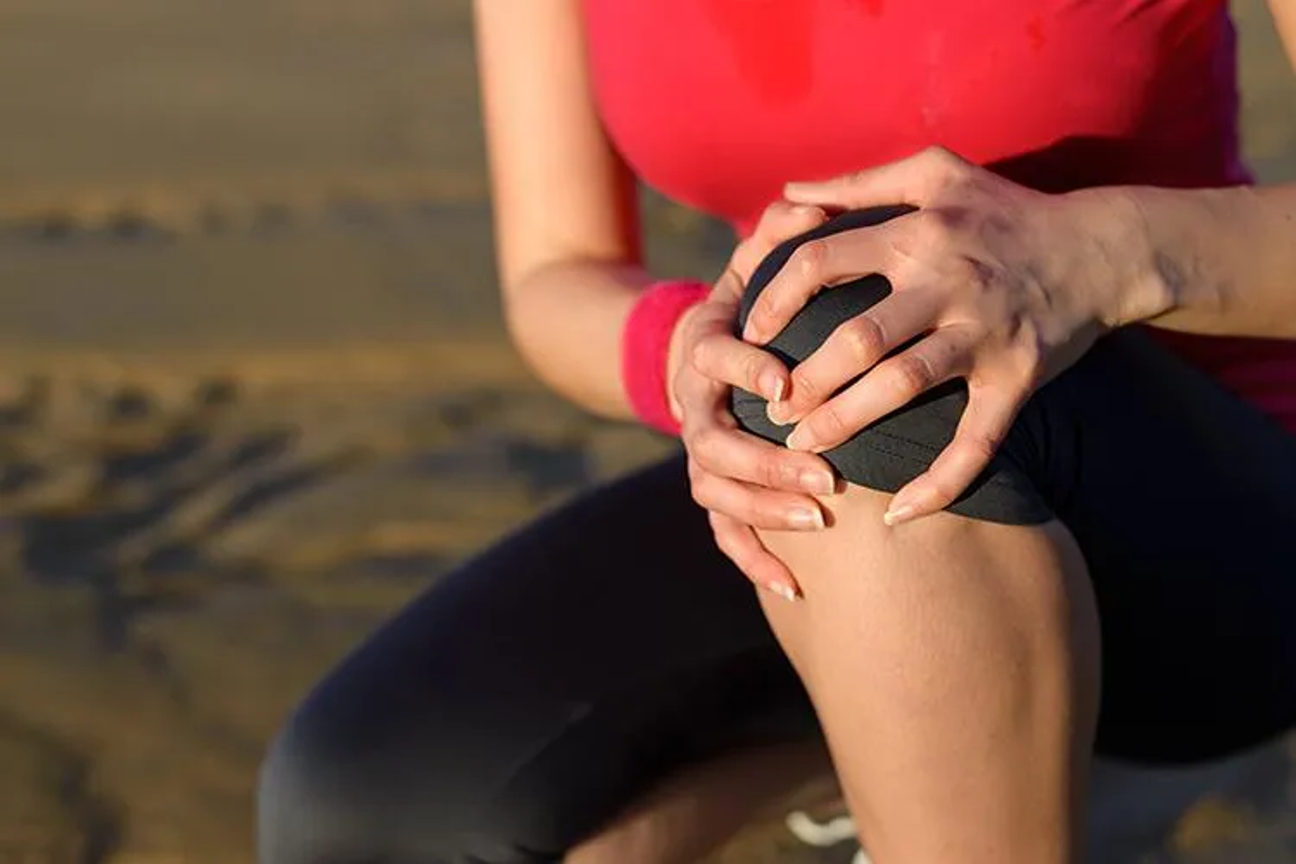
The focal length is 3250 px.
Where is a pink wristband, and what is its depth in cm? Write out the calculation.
Pixel: (654, 348)
Edge pixels: (641, 420), (667, 282)
Size in pixels = √((667 - 641)² + (420 - 282)²) = 140 px
Actual size ≈ 5.7 cm
Distance from the camera = focal length × actual size / size in pixels = 3250 × 5.7 / 140 = 132.3 cm
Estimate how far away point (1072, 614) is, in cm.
113.5
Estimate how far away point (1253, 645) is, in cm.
125.8
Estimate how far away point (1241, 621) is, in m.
1.249
